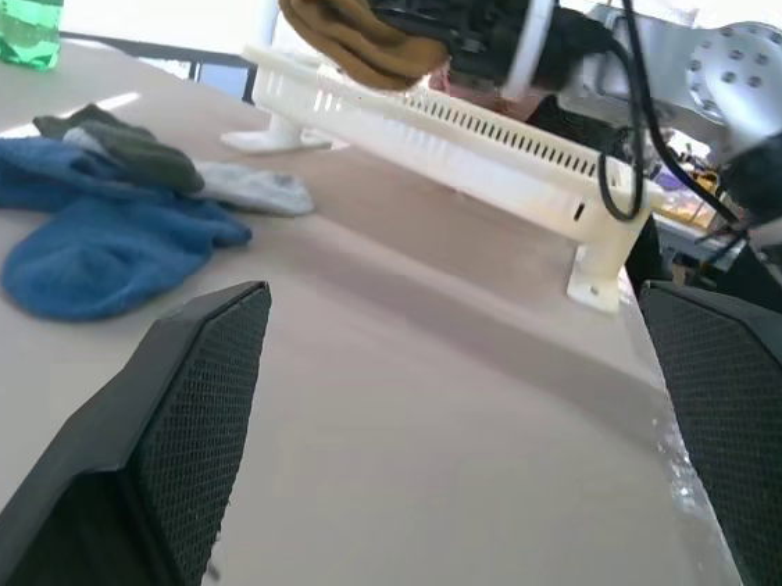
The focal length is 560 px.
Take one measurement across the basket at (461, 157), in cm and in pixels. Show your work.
Actual size: about 36.4 cm
Endpoints: (260, 47), (630, 250)
Apparent size = sqrt((630 - 260)^2 + (250 - 47)^2) = 422 px
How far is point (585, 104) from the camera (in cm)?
30.7
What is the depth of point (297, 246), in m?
0.379
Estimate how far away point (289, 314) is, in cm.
29.4
